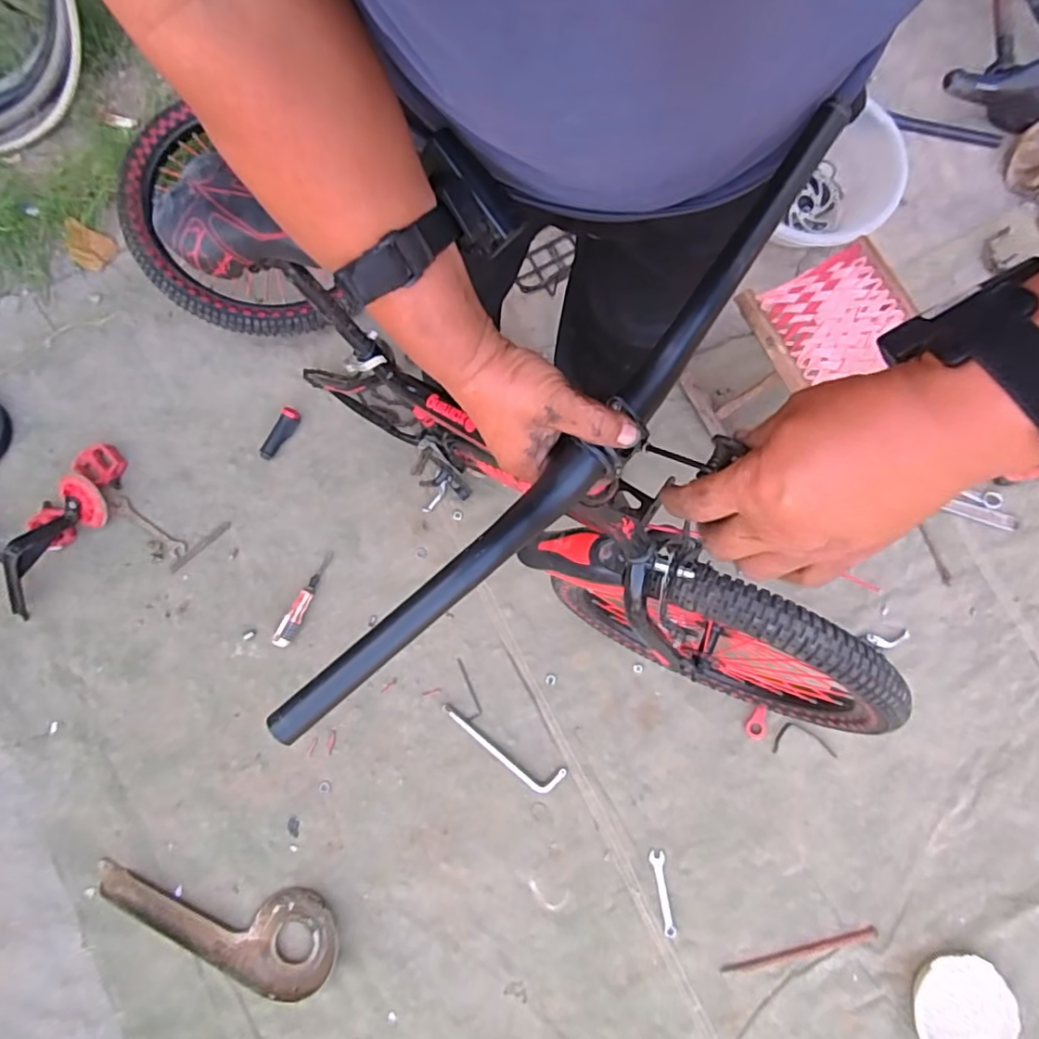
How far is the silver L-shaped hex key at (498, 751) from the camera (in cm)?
109.9
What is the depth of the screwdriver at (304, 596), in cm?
113.5
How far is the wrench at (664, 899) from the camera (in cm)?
105.5
